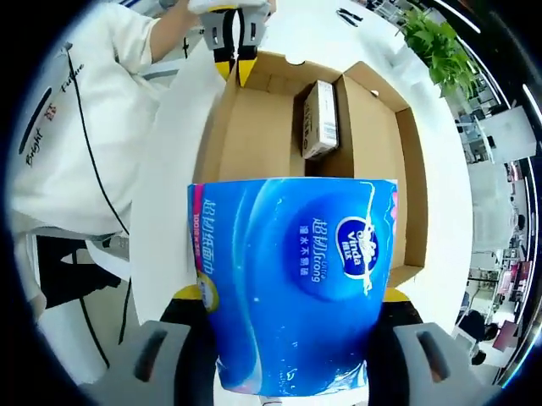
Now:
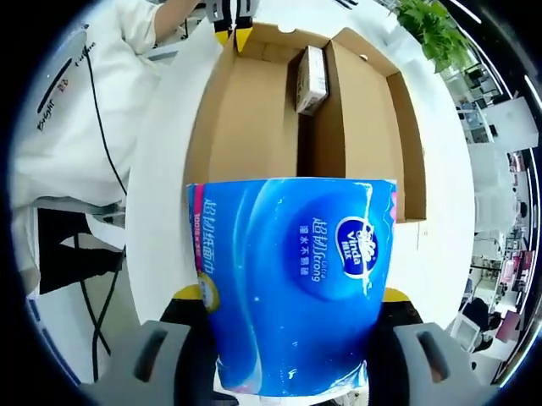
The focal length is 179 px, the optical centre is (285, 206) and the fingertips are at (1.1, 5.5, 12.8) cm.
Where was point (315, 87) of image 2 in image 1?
[325, 136]
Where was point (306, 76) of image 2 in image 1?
[314, 119]
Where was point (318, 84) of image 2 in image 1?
[328, 132]
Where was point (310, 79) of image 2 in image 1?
[319, 126]
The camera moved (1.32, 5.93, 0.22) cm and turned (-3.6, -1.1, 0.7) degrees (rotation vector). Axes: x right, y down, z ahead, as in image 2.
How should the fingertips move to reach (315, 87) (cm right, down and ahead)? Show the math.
Match in image 1: (325, 136)
Lens distortion: too large to triangulate
Depth by eye ≈ 20.4 cm
Right of the camera ≈ 4.2 cm
Down from the camera ≈ -16.3 cm
From the fingertips = (right, down, depth) - fingertips = (4.2, -16.3, 20.4) - (1.1, 5.5, 12.8) = (3.1, -21.8, 7.6) cm
If I closed now, would that point be between the fingertips? no
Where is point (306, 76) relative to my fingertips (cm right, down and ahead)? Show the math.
Match in image 1: (314, 119)
Lens distortion: too large to triangulate
Depth by eye ≈ 21.8 cm
Right of the camera ≈ 3.2 cm
Down from the camera ≈ -19.7 cm
From the fingertips = (right, down, depth) - fingertips = (3.2, -19.7, 21.8) - (1.1, 5.5, 12.8) = (2.1, -25.2, 9.0) cm
If I closed now, would that point be between the fingertips? no
